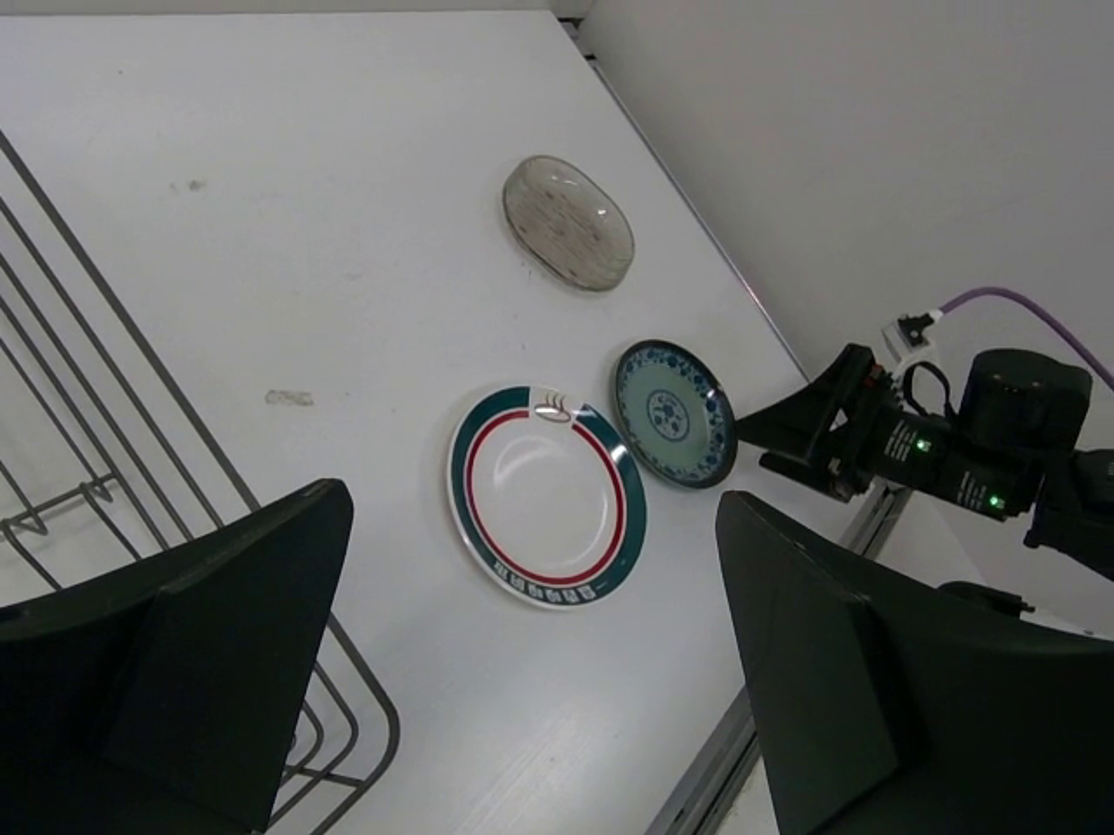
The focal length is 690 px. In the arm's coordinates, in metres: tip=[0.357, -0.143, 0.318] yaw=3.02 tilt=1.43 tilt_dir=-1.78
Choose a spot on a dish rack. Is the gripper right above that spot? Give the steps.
Dish rack: pixel (114, 486)
Spot straight below the gripper: (249, 683)
Offset right in the image ≈ -0.094 m
Offset up in the image ≈ 0.093 m
Image right, in the arm's axes = (cos(yaw), sin(yaw)) = (cos(3.02), sin(3.02)) = (-0.993, 0.121)
Image up, in the arm's axes = (-sin(yaw), cos(yaw)) = (-0.121, -0.993)
Move = offset right · image right + offset up · image up = -0.094 · (-0.993, 0.121) + 0.093 · (-0.121, -0.993) = (0.082, -0.104) m
Goal = tip + move = (0.357, -0.143) + (0.082, -0.104) = (0.439, -0.247) m
Distance to move = √(0.082² + (-0.104)²) = 0.132 m
Lined up (within 0.02 m)? 0.132 ≥ 0.02, so no
